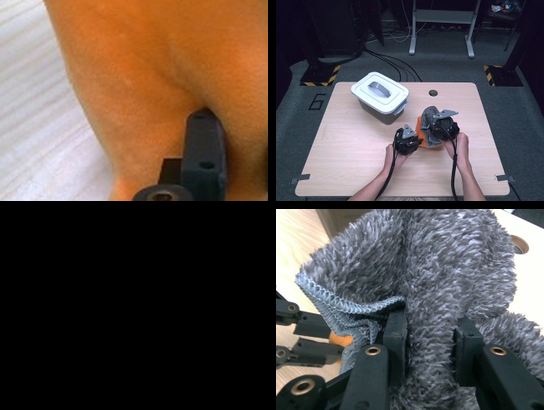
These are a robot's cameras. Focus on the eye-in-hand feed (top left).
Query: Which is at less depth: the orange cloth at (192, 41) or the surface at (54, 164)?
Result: the orange cloth at (192, 41)
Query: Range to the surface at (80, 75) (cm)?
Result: 11.0cm
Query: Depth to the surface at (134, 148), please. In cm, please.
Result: 11.1cm
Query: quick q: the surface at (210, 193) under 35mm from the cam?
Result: no
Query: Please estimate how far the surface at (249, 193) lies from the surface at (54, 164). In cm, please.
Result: 9.9cm
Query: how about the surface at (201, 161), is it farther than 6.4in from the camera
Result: no
